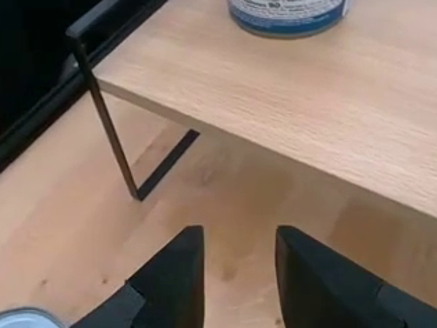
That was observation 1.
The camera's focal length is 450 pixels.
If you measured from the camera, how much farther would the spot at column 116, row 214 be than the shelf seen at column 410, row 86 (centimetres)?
The spot at column 116, row 214 is 14.4 centimetres farther back.
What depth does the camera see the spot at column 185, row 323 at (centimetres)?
Close to 7.4 centimetres.
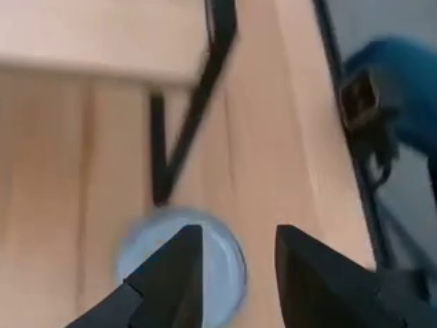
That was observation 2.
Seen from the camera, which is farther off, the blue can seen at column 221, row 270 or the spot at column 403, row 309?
That's the blue can seen at column 221, row 270.
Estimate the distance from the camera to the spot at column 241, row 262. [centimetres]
33.5 centimetres or so.
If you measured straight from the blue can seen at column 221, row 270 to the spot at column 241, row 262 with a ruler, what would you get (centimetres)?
About 1.8 centimetres, straight-line.
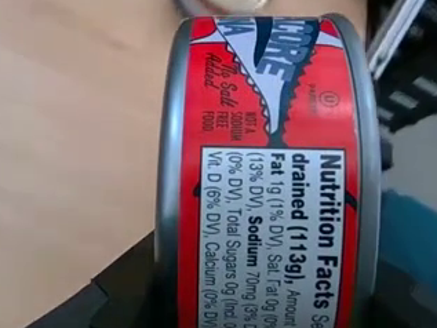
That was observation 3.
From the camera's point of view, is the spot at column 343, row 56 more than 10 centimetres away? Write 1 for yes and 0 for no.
0
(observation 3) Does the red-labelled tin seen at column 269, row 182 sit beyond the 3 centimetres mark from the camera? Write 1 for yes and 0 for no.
1
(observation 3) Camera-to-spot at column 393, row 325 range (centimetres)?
Roughly 6.3 centimetres.
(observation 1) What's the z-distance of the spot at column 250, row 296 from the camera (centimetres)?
That's 34.2 centimetres.
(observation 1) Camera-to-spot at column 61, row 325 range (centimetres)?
Around 30.0 centimetres.
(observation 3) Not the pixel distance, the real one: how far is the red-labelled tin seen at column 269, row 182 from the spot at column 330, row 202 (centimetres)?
Approximately 1.0 centimetres.
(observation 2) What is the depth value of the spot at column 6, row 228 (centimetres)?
About 29.4 centimetres.
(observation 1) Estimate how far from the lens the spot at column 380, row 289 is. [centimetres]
About 7.2 centimetres from the camera.
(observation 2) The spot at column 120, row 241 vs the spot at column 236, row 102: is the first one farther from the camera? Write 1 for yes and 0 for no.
0
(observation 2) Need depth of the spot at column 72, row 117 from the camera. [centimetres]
34.7 centimetres, roughly.
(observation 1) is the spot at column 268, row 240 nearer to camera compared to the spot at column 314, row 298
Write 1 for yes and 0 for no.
0
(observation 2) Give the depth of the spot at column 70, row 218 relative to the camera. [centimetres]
I'd estimate 31.1 centimetres.
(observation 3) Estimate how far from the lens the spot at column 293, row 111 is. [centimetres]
Estimated at 7.5 centimetres.
